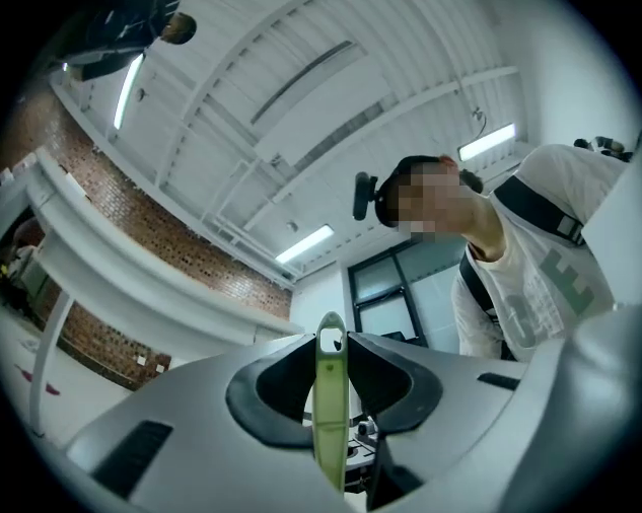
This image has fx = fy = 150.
The actual distance between the spot at (x=345, y=250) and the spot at (x=236, y=215) is close to 2.1 meters.
From the lens, the spot at (x=350, y=125) is about 1.6 meters away.
In camera coordinates, the spot at (x=236, y=215) has a depth of 2.5 meters.
In camera coordinates, the spot at (x=403, y=301) has a depth of 2.1 meters.
Measured from the camera, the spot at (x=345, y=250) is 2.9 meters away.
